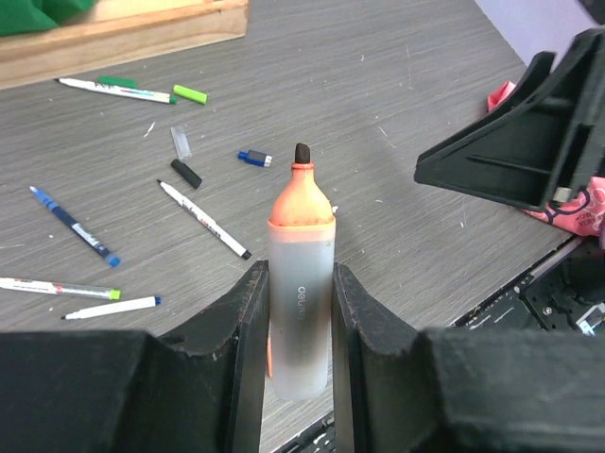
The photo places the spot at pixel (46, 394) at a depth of 1.2 inches.
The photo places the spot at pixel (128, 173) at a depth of 16.1 inches.
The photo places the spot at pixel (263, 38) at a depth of 21.1 inches.
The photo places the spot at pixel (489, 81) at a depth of 25.1 inches.
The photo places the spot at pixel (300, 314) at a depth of 5.3 inches.
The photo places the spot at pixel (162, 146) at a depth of 17.0 inches.
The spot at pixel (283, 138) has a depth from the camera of 18.9 inches.
